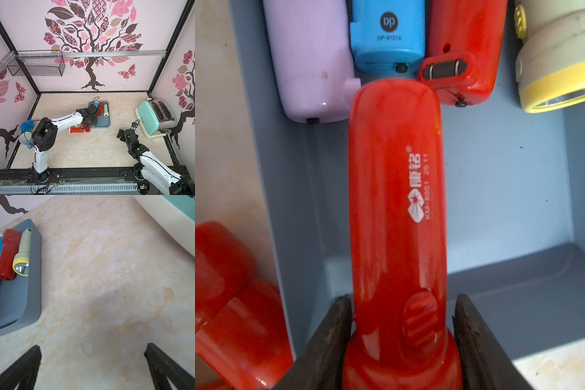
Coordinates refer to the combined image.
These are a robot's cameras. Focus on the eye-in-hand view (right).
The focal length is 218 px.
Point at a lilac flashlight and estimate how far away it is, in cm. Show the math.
Position in the image: (309, 60)
Edges: (274, 65), (350, 51)
Size in pixels = sqrt((350 - 274)^2 + (65 - 51)^2) = 77 px
Actual size: about 3.3 cm
Depth = focal length * actual size / size in pixels = 218 * 3.3 / 77 = 9.3 cm
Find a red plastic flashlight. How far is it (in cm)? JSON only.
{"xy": [394, 203], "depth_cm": 6.2}
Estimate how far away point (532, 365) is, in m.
0.153
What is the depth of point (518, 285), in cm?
14.3
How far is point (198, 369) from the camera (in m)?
0.124
